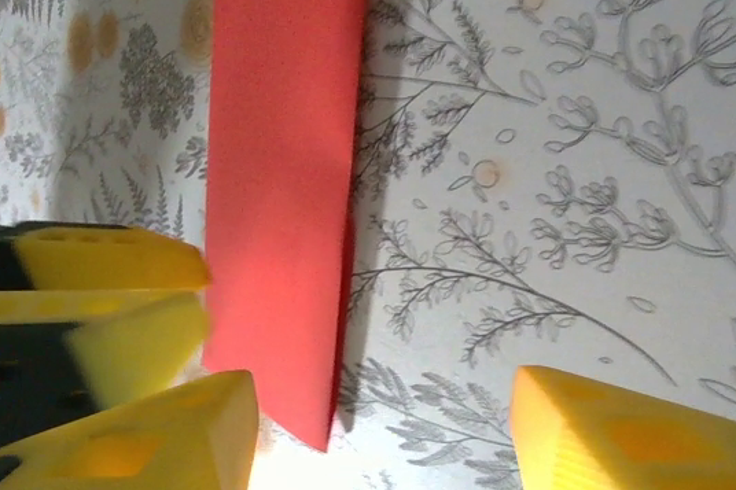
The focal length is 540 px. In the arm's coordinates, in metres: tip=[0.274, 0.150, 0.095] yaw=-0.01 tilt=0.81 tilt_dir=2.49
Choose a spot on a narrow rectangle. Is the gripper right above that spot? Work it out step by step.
Narrow rectangle: pixel (284, 177)
Where the gripper would land: (564, 310)
Error right in the image ≈ -0.120 m
Error up in the image ≈ 0.044 m
Image right, in the arm's axes = (cos(yaw), sin(yaw)) = (cos(-0.01), sin(-0.01)) = (1.000, -0.010)
Image up, in the arm's axes = (-sin(yaw), cos(yaw)) = (0.010, 1.000)
Move = error right · image right + error up · image up = -0.120 · (1.000, -0.010) + 0.044 · (0.010, 1.000) = (-0.120, 0.045) m
Goal = tip + move = (0.274, 0.150) + (-0.120, 0.045) = (0.154, 0.195) m
Distance to move = √((-0.120)² + 0.045²) = 0.128 m
Lined up (within 0.02 m)? 0.128 ≥ 0.02, so no
